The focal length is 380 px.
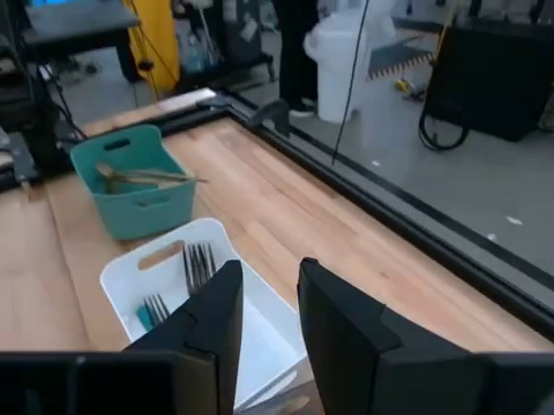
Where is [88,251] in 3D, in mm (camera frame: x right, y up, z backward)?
(-259, -61, -488)

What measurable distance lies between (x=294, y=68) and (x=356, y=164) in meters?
0.82

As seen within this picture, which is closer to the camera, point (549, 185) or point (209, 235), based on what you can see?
point (209, 235)

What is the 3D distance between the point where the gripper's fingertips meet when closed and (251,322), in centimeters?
30.9

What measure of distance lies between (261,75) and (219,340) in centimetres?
332.0

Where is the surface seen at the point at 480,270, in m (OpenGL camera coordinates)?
(0.223, -0.069, -0.436)

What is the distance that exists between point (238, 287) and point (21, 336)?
1.398ft

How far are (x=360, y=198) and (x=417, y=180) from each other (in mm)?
1534

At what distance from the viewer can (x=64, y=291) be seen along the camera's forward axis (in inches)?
17.18

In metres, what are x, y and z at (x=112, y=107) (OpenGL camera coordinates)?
(-1.232, 0.749, -2.688)

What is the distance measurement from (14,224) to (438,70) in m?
2.27

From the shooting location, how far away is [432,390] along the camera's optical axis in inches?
1.95

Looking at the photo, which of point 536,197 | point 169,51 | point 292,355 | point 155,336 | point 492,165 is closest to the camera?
point 155,336

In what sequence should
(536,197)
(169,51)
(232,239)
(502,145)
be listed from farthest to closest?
(169,51) → (502,145) → (536,197) → (232,239)

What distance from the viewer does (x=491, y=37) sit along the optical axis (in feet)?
6.55

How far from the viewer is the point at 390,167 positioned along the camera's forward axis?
2064mm

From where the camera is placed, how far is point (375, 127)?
242.7cm

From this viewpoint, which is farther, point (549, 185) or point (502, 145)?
point (502, 145)

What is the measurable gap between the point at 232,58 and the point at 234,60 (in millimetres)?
25

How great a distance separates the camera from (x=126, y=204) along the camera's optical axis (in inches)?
17.86

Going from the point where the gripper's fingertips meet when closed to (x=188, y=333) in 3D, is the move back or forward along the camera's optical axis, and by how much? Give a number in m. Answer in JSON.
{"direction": "back", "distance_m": 0.047}

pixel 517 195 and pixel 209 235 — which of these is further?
pixel 517 195

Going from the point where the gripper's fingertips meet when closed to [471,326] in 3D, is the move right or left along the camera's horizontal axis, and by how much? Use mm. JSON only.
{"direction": "right", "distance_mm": 196}

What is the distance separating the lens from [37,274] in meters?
0.46

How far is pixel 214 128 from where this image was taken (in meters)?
0.76

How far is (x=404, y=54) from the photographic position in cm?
343.5

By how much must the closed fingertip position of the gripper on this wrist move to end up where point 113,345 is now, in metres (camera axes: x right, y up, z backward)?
(-0.172, -0.127, -0.270)
